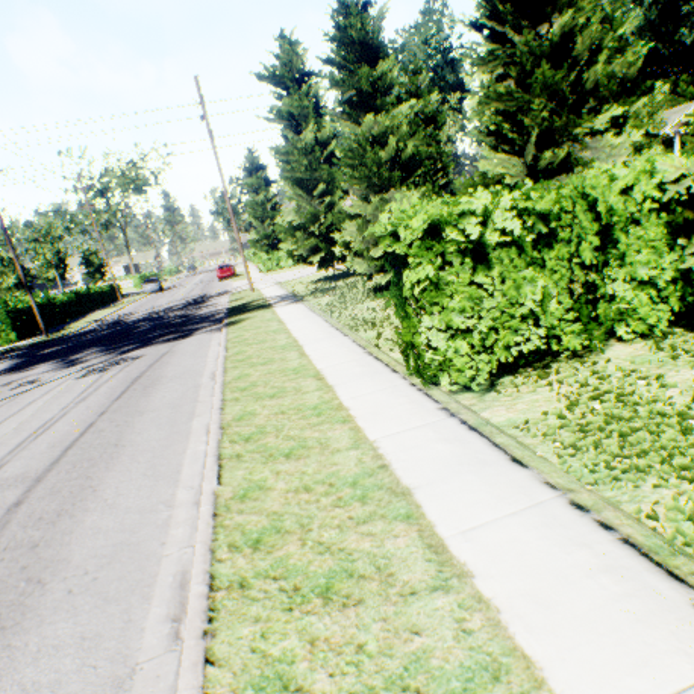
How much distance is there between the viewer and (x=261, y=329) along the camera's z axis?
16098 millimetres

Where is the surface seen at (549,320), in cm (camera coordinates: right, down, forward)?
(295, -38, 690)

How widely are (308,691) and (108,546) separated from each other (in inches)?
130

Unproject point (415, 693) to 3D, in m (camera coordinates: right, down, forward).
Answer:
(0.40, 1.99, 2.68)

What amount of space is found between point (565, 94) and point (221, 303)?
20787mm

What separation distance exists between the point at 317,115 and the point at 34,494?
2392 cm

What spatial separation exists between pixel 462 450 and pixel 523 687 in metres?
2.86

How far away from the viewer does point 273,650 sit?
322cm

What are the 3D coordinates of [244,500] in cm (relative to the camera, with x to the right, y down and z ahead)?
(-110, 169, 530)

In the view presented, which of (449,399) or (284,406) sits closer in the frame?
(449,399)

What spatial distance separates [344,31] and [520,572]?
55.5ft

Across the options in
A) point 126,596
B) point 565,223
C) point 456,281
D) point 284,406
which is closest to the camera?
point 126,596

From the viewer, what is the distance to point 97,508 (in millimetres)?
6174

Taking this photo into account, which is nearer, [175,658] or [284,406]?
[175,658]

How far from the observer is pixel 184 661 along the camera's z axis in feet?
10.9

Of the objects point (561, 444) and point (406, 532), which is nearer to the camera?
point (406, 532)

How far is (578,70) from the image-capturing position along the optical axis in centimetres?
1270

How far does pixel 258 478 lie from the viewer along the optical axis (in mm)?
5757

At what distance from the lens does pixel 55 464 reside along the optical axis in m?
8.06

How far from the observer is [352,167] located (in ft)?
57.9

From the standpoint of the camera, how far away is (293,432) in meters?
6.90

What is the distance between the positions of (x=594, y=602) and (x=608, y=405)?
3235 millimetres

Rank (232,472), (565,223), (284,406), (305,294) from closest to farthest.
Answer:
(232,472), (565,223), (284,406), (305,294)
